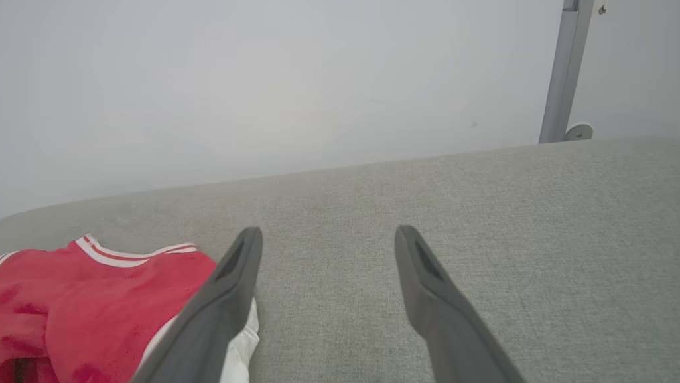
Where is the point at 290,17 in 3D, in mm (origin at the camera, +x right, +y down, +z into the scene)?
(-69, -246, 453)

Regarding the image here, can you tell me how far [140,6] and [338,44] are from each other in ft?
0.958

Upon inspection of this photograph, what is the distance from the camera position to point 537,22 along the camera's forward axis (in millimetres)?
447

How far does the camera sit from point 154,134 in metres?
0.568

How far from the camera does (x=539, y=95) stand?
0.506 meters

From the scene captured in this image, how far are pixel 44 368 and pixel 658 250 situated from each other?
45.0cm

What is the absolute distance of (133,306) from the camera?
23.3cm

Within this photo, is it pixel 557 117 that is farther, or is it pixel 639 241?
pixel 557 117

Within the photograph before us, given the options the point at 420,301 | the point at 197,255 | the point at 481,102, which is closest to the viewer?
the point at 420,301

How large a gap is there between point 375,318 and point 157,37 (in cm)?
49.8

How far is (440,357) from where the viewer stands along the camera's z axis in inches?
2.81

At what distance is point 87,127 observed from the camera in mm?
564

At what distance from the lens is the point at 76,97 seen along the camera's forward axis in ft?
1.738

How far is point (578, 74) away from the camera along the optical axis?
0.531m

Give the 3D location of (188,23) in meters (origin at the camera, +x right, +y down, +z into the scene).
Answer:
(-0.221, -0.246, 0.457)

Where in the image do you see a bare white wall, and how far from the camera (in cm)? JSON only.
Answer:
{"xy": [229, 41], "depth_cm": 47.3}

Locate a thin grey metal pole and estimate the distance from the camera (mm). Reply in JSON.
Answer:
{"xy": [564, 60], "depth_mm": 516}

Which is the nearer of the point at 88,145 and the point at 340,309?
the point at 340,309

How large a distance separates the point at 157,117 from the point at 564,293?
0.599 meters
